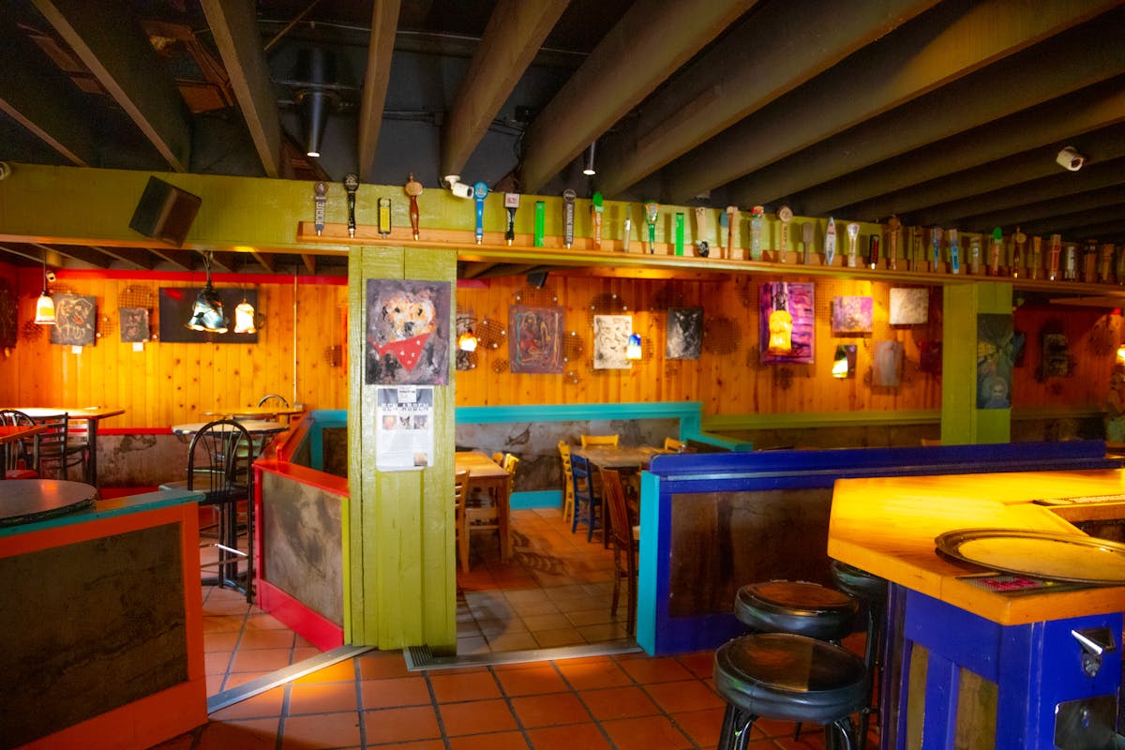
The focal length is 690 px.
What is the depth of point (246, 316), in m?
7.363
